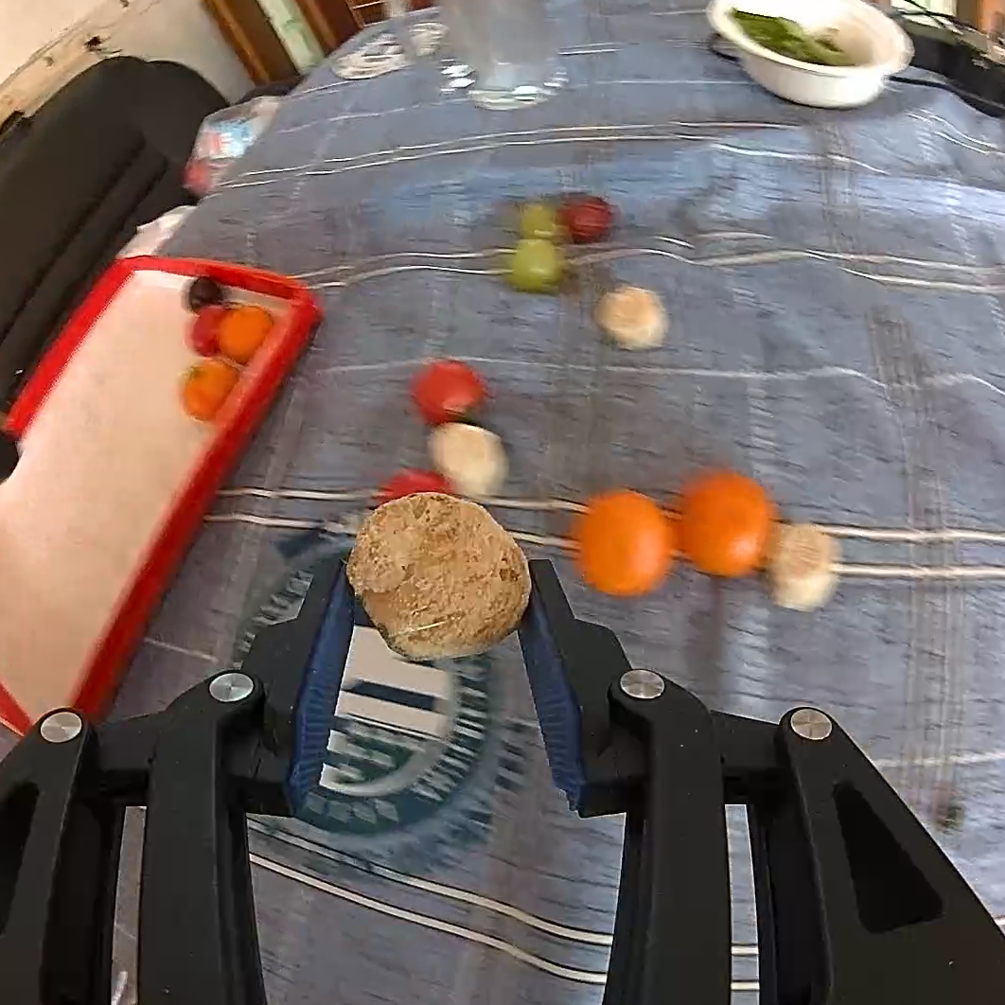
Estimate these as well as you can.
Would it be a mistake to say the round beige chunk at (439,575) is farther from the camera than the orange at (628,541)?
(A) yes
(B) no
(A)
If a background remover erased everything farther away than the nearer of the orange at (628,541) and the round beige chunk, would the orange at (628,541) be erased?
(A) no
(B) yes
(B)
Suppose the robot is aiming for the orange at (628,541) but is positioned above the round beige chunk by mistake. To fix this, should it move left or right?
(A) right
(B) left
(A)
